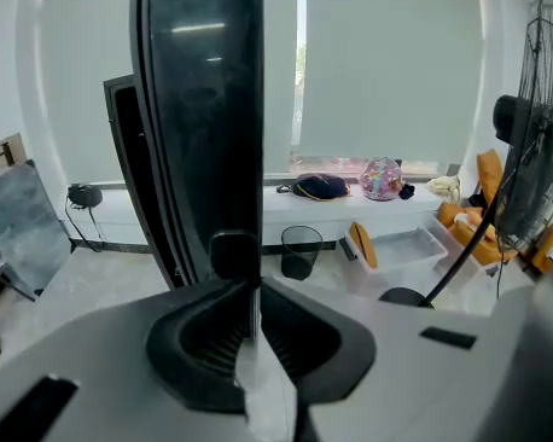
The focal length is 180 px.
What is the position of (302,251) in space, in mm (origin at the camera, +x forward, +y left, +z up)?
(1173, -166, -198)

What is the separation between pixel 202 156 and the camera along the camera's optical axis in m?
0.082

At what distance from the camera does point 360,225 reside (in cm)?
110.0

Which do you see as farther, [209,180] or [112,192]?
[112,192]

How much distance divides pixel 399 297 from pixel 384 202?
0.585 meters

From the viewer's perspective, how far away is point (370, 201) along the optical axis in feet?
3.654

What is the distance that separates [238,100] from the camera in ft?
0.225

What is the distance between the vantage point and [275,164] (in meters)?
1.079

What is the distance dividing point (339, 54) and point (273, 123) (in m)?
0.539

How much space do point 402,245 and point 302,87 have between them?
125.9 centimetres

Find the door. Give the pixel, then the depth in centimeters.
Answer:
(204, 77), 6.2 centimeters

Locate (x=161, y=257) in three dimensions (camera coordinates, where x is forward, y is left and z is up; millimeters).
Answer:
(626, 441, -157)

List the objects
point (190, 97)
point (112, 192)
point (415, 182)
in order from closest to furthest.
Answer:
point (190, 97) → point (112, 192) → point (415, 182)

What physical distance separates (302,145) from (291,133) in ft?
0.320

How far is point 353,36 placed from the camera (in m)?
0.651

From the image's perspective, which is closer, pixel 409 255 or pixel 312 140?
pixel 312 140

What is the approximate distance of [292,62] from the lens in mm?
720

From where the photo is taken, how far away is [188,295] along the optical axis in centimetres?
8.3
